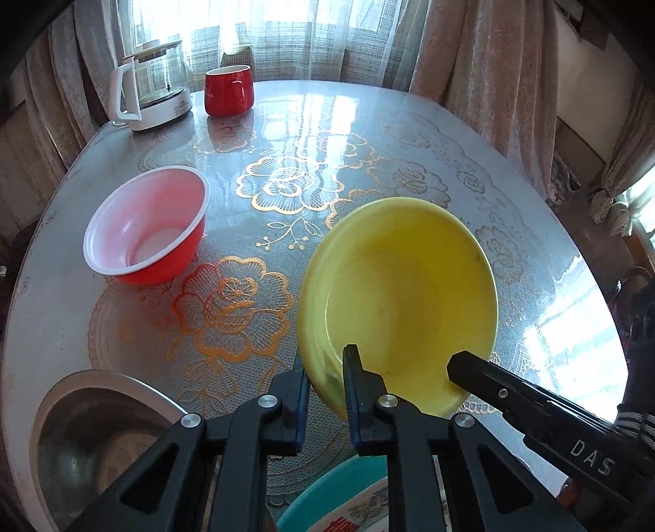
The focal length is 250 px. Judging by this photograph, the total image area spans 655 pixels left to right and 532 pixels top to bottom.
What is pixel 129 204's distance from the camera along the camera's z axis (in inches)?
6.52

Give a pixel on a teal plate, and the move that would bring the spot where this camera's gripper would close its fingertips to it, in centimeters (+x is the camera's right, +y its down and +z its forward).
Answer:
(328, 495), offset (0.2, 8.7, -2.4)

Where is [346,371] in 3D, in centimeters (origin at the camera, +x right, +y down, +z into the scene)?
(0.9, 3.5, 9.6)

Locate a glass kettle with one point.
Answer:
(154,89)

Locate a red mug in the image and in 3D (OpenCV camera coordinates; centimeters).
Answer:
[228,89], at (-15.2, -30.8, 28.5)

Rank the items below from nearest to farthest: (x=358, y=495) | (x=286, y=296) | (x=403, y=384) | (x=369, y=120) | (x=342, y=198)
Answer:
(x=358, y=495)
(x=403, y=384)
(x=286, y=296)
(x=342, y=198)
(x=369, y=120)

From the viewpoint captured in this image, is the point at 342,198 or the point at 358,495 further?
the point at 342,198

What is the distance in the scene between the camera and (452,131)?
1.461ft

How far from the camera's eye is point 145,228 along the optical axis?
187mm

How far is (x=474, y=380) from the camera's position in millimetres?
105

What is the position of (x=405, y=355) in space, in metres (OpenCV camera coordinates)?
(0.047, 0.041, 0.139)

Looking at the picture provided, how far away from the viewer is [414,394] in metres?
0.128

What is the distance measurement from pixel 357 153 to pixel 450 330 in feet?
0.888

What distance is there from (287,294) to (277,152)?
8.06 inches

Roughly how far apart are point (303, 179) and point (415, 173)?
0.158 metres

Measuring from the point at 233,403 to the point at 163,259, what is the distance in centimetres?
10.2

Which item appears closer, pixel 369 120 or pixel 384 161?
pixel 384 161

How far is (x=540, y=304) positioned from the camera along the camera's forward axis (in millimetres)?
221

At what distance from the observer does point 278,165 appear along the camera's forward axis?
0.269 metres

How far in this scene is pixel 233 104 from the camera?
0.313 metres

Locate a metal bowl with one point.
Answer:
[82, 442]
